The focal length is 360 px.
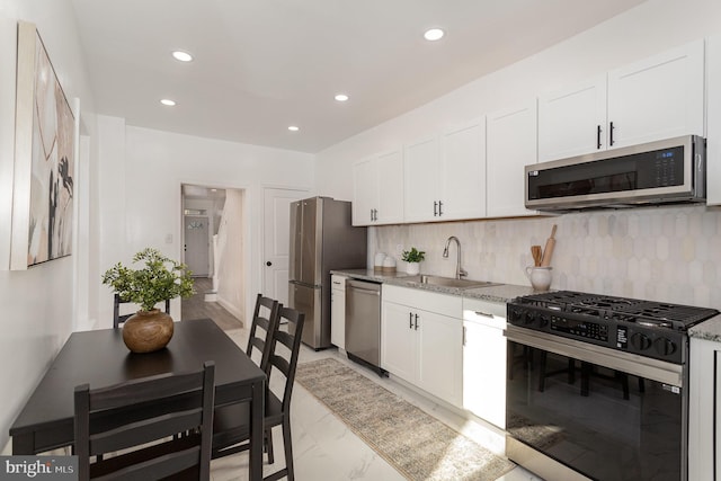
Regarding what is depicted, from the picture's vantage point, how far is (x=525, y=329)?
2.02m

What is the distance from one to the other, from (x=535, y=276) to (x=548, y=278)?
8 centimetres

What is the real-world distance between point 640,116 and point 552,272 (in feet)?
3.68

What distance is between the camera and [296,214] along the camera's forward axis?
4.59m

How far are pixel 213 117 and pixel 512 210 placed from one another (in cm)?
333

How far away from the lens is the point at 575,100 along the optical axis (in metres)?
2.13

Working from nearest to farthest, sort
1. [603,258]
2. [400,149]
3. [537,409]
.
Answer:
[537,409] < [603,258] < [400,149]

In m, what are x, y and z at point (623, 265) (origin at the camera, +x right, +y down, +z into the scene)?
(1.63, 0.15, 2.21)

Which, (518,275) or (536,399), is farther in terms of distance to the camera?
(518,275)

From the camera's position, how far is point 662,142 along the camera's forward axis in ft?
5.52

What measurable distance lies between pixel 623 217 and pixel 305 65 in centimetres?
248

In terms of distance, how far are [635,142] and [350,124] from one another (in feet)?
9.84

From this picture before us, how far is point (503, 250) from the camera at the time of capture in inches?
116

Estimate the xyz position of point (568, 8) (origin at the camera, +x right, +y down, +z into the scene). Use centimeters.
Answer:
(123, -137, 212)

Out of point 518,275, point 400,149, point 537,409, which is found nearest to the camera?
point 537,409

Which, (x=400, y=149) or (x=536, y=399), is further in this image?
(x=400, y=149)

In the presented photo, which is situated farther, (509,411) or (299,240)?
(299,240)

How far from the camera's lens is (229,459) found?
2133 millimetres

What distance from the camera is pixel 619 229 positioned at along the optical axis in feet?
7.34

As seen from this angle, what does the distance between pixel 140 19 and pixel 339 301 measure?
2.93 metres

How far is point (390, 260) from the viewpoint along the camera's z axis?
3.99m

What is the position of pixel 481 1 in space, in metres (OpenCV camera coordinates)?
(0.70, -1.38, 2.06)

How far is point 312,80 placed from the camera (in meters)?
3.07
